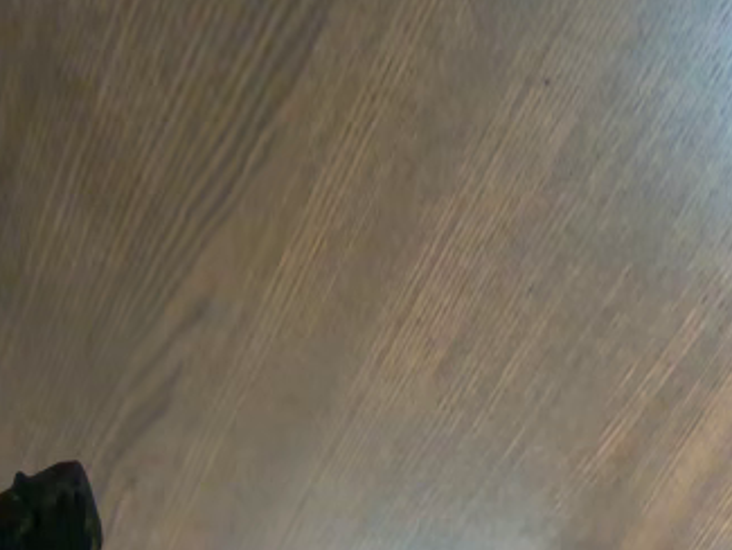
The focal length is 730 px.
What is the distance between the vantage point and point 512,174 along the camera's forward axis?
278mm

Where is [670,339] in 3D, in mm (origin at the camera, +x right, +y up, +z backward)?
(129, -27, -299)

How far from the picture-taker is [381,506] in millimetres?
344

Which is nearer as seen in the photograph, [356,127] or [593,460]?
[356,127]

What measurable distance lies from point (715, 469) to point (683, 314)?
3.24 inches

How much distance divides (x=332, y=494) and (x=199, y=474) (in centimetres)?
6.1

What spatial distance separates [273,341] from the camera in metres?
0.315

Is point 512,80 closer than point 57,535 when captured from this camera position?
No

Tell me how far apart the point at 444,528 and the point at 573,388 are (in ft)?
0.307

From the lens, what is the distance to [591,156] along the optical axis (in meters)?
0.272

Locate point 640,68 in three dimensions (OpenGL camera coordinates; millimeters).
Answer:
(102, 76, -258)

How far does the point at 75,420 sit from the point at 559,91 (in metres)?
0.250

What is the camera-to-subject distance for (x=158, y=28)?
0.269m

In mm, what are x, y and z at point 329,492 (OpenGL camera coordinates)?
(-15, -99, -344)

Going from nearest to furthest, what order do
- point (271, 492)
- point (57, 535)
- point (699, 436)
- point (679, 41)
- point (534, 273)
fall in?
point (57, 535), point (679, 41), point (534, 273), point (699, 436), point (271, 492)

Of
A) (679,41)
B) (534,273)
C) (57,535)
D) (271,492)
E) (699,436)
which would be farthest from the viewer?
(271,492)

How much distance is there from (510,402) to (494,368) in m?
0.018

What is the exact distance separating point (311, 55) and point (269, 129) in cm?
3.3

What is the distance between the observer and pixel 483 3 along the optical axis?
0.835 feet

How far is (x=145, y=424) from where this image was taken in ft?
1.105

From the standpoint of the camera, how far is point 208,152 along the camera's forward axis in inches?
11.23

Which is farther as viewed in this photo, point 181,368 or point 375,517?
point 375,517

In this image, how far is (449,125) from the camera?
27.2cm
